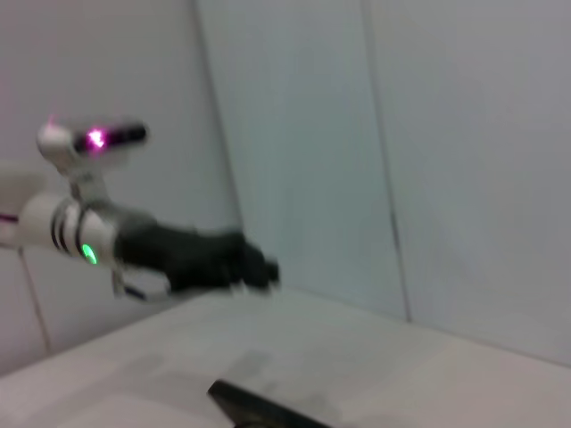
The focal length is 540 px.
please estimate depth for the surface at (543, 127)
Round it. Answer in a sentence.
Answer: The camera is separated from the surface at (543, 127) by 56 cm.
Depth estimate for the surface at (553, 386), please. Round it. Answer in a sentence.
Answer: Seen from the camera, the surface at (553, 386) lies at a depth of 59 cm.
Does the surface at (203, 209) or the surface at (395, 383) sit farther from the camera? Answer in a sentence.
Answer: Seen from the camera, of the surface at (203, 209) and the surface at (395, 383) the further one is the surface at (203, 209).
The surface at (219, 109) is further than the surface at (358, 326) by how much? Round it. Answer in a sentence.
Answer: From the camera, the surface at (219, 109) is more distant than the surface at (358, 326) by 23 cm.
